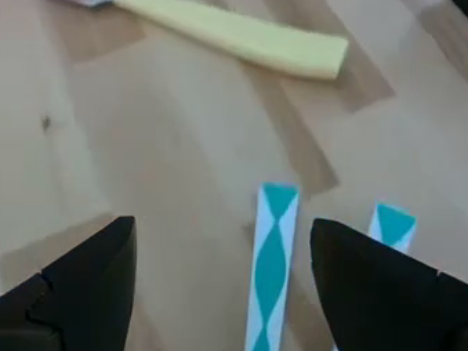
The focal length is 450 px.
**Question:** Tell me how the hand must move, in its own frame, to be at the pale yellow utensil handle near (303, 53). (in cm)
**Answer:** Right: 4.1cm / up: 3.3cm / forward: 9.8cm

